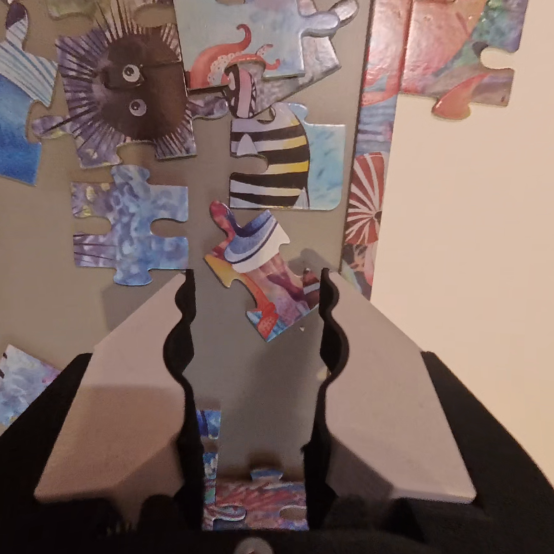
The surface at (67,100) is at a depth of 14.5 cm.
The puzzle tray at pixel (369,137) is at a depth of 16.0 cm.
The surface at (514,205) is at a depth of 16.9 cm.
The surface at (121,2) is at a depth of 14.6 cm.
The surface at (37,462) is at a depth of 6.0 cm.
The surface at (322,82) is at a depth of 15.6 cm.
